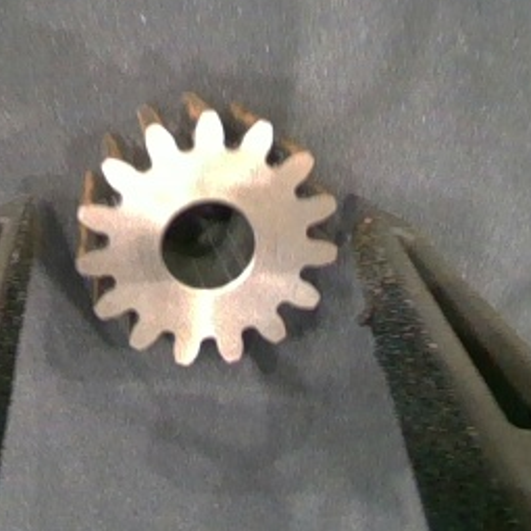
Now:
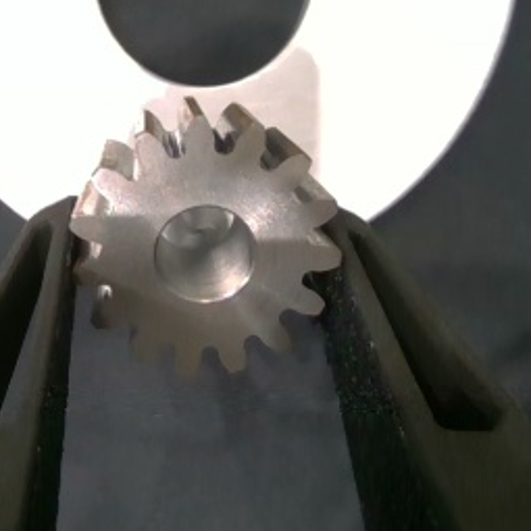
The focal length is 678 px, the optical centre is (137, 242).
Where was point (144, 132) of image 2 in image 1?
moved
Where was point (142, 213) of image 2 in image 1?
moved
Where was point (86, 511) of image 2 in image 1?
hidden
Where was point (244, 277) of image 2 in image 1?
moved
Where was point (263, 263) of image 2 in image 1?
moved
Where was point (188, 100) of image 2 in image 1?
moved
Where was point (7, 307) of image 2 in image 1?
on the gripper
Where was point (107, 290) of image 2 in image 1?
on the gripper
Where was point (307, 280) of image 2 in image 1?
on the gripper
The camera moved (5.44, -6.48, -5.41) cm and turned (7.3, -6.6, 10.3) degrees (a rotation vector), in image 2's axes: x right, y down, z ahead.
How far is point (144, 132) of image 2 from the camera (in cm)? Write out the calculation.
Match in image 1: it moved, so can't triangulate
Depth ~ 9.9 cm
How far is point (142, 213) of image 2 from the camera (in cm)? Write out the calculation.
Match in image 1: it moved, so can't triangulate
Depth ~ 10.3 cm
